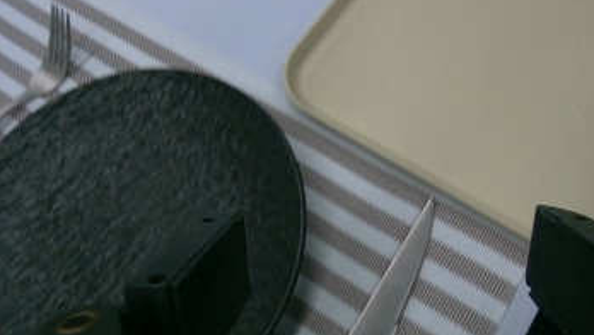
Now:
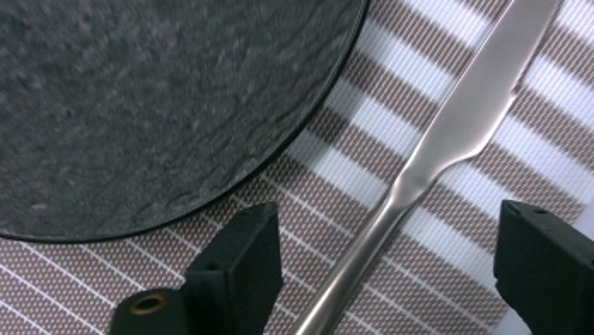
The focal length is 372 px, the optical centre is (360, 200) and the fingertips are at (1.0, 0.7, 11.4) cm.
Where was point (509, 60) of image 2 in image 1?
[392, 302]
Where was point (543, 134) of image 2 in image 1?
out of view
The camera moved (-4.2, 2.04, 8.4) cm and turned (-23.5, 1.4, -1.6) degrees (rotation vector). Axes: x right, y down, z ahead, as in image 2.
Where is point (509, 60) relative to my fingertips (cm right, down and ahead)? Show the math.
In image 1: (392, 302)
Lens distortion: small
Corrected for the turn = (392, 302) rotated by (23.5, -1.4, 1.6) degrees = (381, 147)
Shift in x = 381 - 509 = -128 px
Pixels from centre = 381 - 360 = 21 px
Depth = (focal length * move right - pixels from centre * move ahead) / shift = (372 * (-4.2) - 21 * 8.4) / (-128) = (-1562.4 - 176.4) / (-128) = -1738.8 / (-128) = 13.6 cm
Right of the camera = (x - centre x) * depth / focal length = (509 - 360) * 13.6 / 372 = 5.4 cm
Down from the camera = (y - centre y) * depth / focal length = (60 - 200) * 13.6 / 372 = -5.1 cm
Offset = (right, down, depth) - fingertips = (5.4, -5.1, 13.6) - (1.0, 0.7, 11.4) = (4.4, -5.8, 2.2) cm
Would the fingertips close on that exact spot? no
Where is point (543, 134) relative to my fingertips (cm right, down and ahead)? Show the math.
In image 1: out of view, so can't triangulate
Depth ≈ 13.9 cm
Right of the camera = (x - centre x) * depth / focal length = (543 - 360) * 13.9 / 372 = 6.8 cm
Down from the camera = (y - centre y) * depth / focal length = (134 - 200) * 13.9 / 372 = -2.5 cm
Offset = (right, down, depth) - fingertips = (6.8, -2.5, 13.9) - (1.0, 0.7, 11.4) = (5.8, -3.2, 2.5) cm
Would the fingertips close on that exact spot? no
